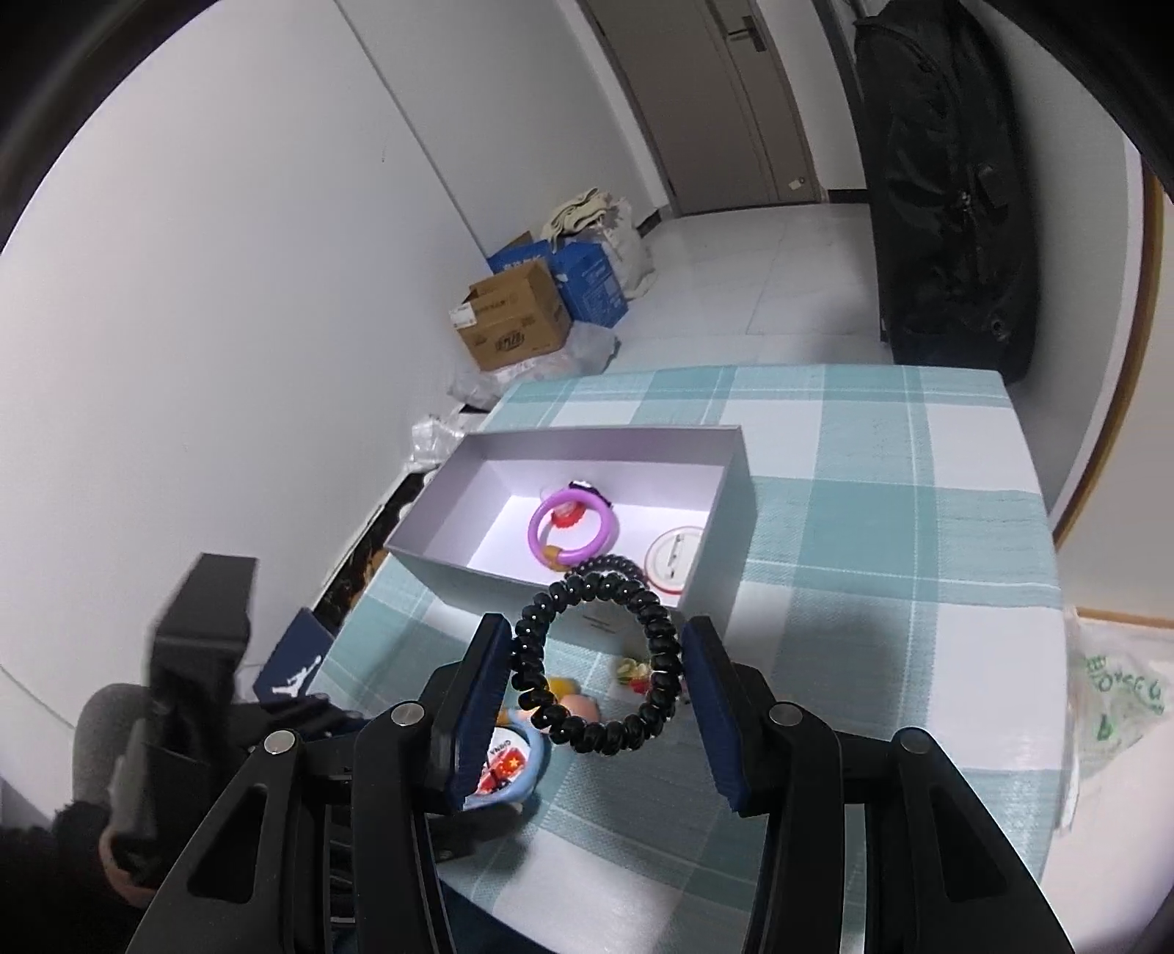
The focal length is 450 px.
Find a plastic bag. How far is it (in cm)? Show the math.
Location: (588, 349)
Edges: (449, 393), (616, 338)
Span in the image = √((616 - 449)² + (393 - 338)²) = 176 px
True span ≈ 50.6 cm
Distance = focal length × true span / span in the image = 450 × 50.6 / 176 = 129.4 cm
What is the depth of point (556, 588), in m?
0.129
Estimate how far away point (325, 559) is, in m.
0.979
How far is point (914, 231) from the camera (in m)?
0.273
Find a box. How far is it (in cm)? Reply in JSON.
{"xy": [511, 319], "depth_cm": 110.0}
